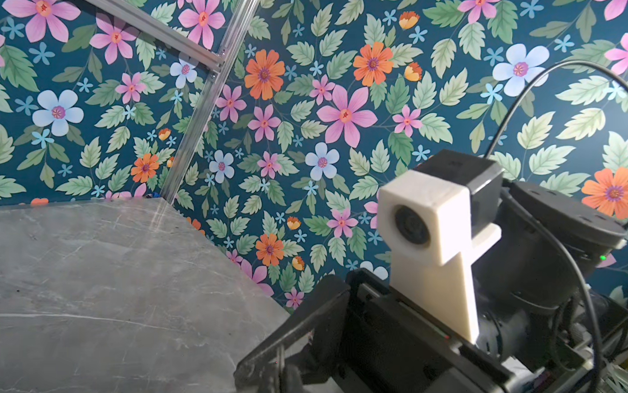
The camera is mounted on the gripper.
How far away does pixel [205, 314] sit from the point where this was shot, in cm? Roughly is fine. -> About 57 cm from the camera.
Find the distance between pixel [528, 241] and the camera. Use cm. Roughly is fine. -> Pixel [528, 241] sits about 19 cm away.
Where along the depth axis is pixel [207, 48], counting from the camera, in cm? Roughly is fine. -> 76 cm, roughly.
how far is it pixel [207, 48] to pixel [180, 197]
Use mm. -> Straight line: 411 mm.
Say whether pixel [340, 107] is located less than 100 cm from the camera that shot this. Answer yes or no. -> Yes.
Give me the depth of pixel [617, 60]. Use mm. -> 582 mm from the camera.
